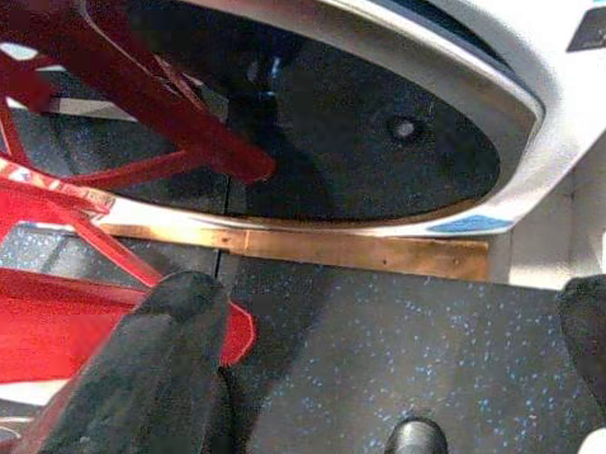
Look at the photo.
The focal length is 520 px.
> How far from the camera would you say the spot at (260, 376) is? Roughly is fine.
629 mm.
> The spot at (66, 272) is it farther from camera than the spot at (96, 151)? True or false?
True.
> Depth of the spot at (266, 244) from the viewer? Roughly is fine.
697 mm.
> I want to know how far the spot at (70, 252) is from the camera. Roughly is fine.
710 mm.
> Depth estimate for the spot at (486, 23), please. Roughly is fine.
208 mm.
